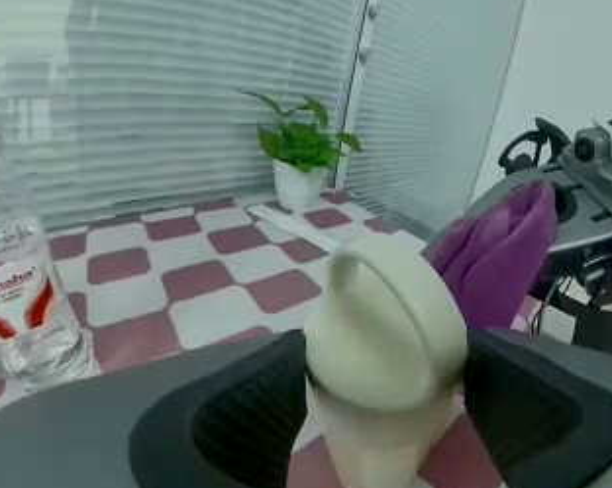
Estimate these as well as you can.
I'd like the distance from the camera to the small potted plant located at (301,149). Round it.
0.52 m

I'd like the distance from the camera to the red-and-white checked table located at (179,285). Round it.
0.38 m

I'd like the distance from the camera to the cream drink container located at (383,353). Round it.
0.09 m

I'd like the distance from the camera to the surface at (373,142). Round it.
0.79 m

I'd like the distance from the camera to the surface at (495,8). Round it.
0.81 m

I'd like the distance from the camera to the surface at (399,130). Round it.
0.83 m

